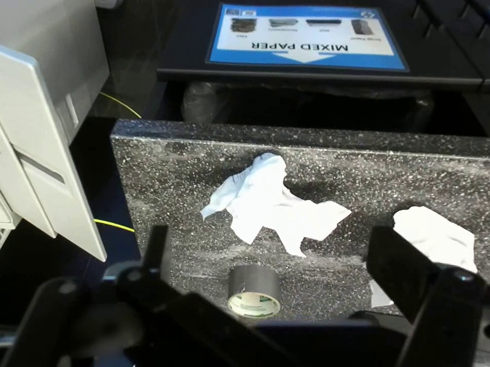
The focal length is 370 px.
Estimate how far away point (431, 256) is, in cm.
47.7
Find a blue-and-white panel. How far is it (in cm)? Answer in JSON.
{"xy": [311, 38], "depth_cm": 61.0}
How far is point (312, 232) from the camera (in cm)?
41.4
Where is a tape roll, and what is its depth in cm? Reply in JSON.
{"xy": [254, 291], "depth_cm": 57.9}
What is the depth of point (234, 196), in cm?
39.6
